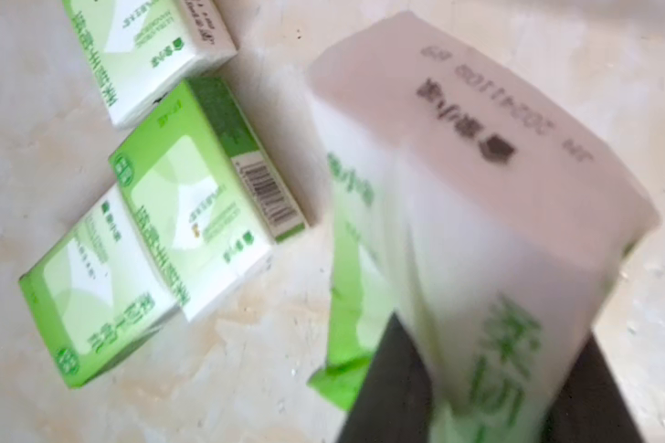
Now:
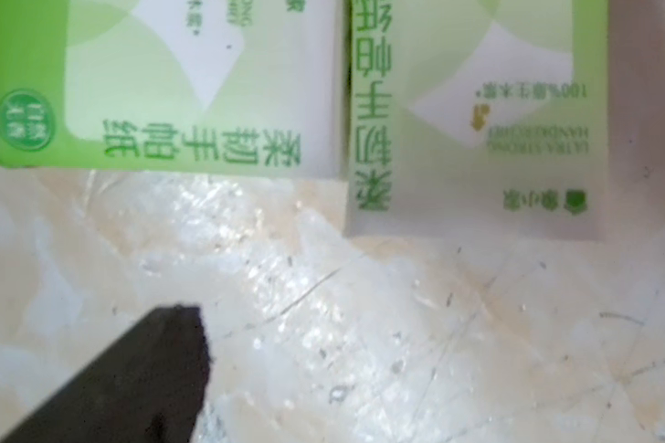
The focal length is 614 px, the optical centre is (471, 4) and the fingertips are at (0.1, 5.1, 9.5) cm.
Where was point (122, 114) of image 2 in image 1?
[91, 332]
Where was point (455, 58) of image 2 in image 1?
[175, 212]
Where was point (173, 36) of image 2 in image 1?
[88, 285]
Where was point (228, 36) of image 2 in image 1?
[103, 269]
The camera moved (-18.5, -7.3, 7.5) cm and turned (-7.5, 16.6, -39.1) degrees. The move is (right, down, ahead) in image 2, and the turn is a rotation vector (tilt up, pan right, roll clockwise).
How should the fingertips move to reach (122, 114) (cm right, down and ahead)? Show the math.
Same point in image 1: (91, 332)
Lens distortion: small
With the camera's turn undone = (91, 332) rotated by (7.5, -16.6, 39.1) degrees = (-335, -134)
Shift in x = -335 - 122 = -457 px
Pixels from centre = -335 - 471 = -806 px
Depth = (focal length · move right - pixels from centre · move ahead) / shift = (614 · (-18.5) - (-806) · 7.5) / (-457) = (-11359 - (-6045)) / (-457) = -5314 / (-457) = 11.6 cm
Right of the camera = (x - centre x) · depth / focal length = (122 - 471) · 11.6 / 614 = -6.6 cm
Down from the camera = (y - centre y) · depth / focal length = (114 - 4) · 11.6 / 614 = 2.1 cm
Offset = (right, down, depth) - fingertips = (-6.6, 2.1, 11.6) - (0.1, 5.1, 9.5) = (-6.7, -3.0, 2.1) cm
Between the fingers? no
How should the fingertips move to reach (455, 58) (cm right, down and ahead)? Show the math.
Same point in image 1: (175, 212)
Lens distortion: small
With the camera's turn undone = (175, 212) rotated by (7.5, -16.6, 39.1) degrees = (-128, -179)
Shift in x = -128 - 455 = -583 px
Pixels from centre = -128 - 471 = -599 px
Depth = (focal length · move right - pixels from centre · move ahead) / shift = (614 · (-18.5) - (-599) · 7.5) / (-583) = (-11359 - (-4492.5)) / (-583) = -6866.5 / (-583) = 11.8 cm
Right of the camera = (x - centre x) · depth / focal length = (455 - 471) · 11.8 / 614 = -0.3 cm
Down from the camera = (y - centre y) · depth / focal length = (58 - 4) · 11.8 / 614 = 1.0 cm
Offset = (right, down, depth) - fingertips = (-0.3, 1.0, 11.8) - (0.1, 5.1, 9.5) = (-0.4, -4.1, 2.3) cm
Between the fingers? no
